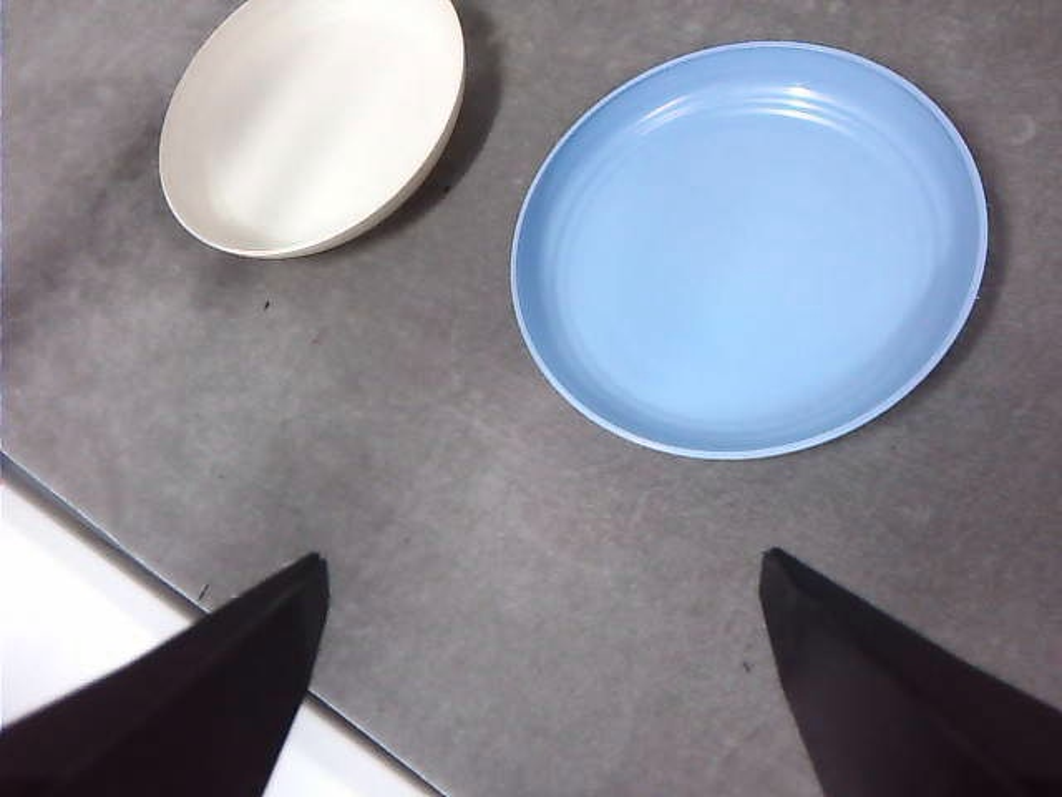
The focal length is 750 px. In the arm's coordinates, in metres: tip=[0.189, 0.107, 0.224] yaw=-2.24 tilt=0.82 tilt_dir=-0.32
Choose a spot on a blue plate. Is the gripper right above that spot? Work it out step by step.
Blue plate: at (752, 248)
Where the gripper would land: (719, 653)
Error right in the image ≈ 0.030 m
Error up in the image ≈ 0.176 m
Image right, in the arm's axes = (cos(yaw), sin(yaw)) = (cos(-2.24), sin(-2.24)) = (-0.620, -0.784)
Image up, in the arm's axes = (-sin(yaw), cos(yaw)) = (0.784, -0.620)
Move = error right * image right + error up * image up = 0.030 * (-0.620, -0.784) + 0.176 * (0.784, -0.620) = (0.119, -0.133) m
New position = tip + move = (0.189, 0.107) + (0.119, -0.133) = (0.308, -0.026) m
Distance to move = sqrt(0.119^2 + (-0.133)^2) = 0.178 m
Lined up (within 0.02 m)? 0.178 >= 0.02, so no
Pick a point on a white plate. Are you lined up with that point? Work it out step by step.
White plate: at (314, 125)
Where the gripper would land: (719, 653)
Error right in the image ≈ -0.212 m
Error up in the image ≈ 0.302 m
Image right, in the arm's axes = (cos(yaw), sin(yaw)) = (cos(-2.24), sin(-2.24)) = (-0.620, -0.784)
Image up, in the arm's axes = (-sin(yaw), cos(yaw)) = (0.784, -0.620)
Move = error right * image right + error up * image up = -0.212 * (-0.620, -0.784) + 0.302 * (0.784, -0.620) = (0.368, -0.021) m
New position = tip + move = (0.189, 0.107) + (0.368, -0.021) = (0.557, 0.086) m
Distance to move = sqrt(0.368^2 + (-0.021)^2) = 0.369 m
Lined up (within 0.02 m)? 0.369 >= 0.02, so no
